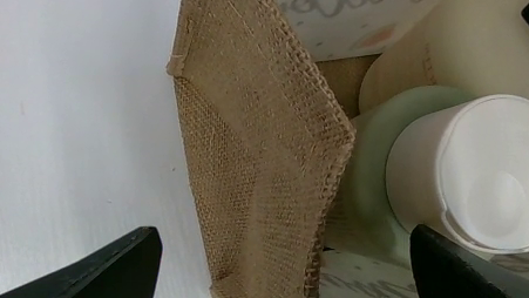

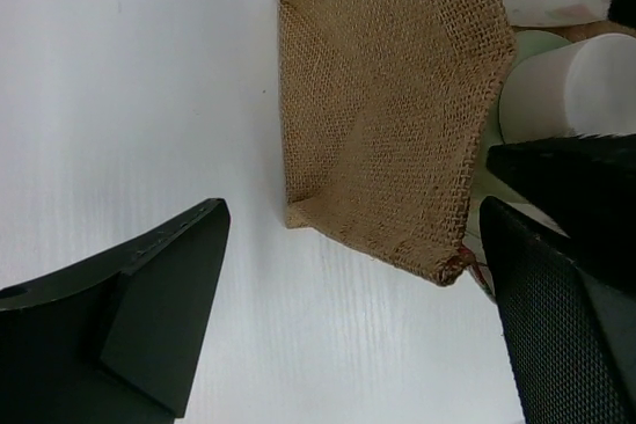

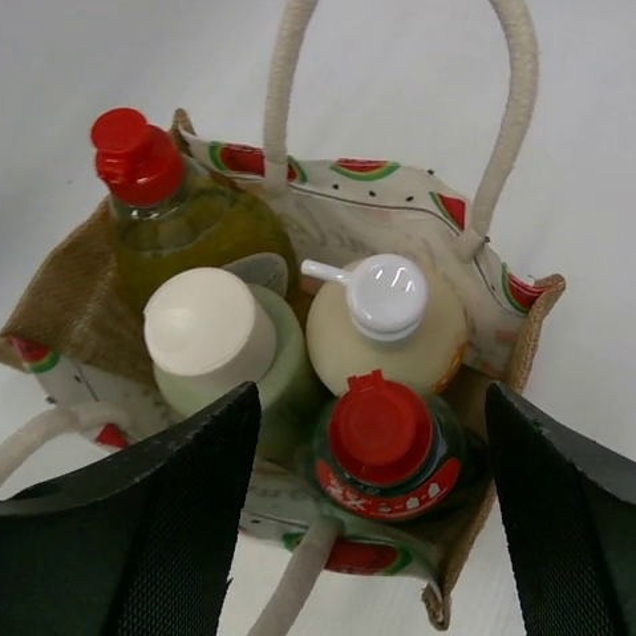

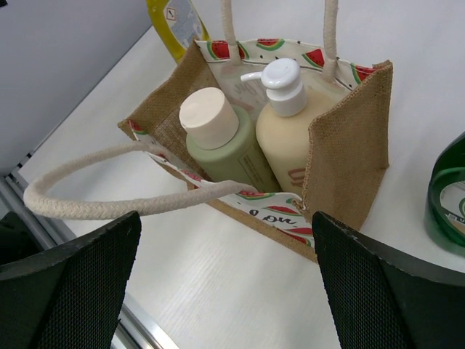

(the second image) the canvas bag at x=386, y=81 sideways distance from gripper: 16 mm to the right
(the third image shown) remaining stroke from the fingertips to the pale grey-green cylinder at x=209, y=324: 50 mm
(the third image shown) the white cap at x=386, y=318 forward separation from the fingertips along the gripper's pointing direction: 43 mm
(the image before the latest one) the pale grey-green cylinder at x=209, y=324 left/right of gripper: left
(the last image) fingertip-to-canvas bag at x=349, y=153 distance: 151 mm
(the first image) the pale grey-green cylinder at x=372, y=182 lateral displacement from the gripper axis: 31 mm to the right
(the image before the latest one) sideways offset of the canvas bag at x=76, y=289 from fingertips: 132 mm to the left
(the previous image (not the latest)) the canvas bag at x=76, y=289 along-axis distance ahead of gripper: 78 mm
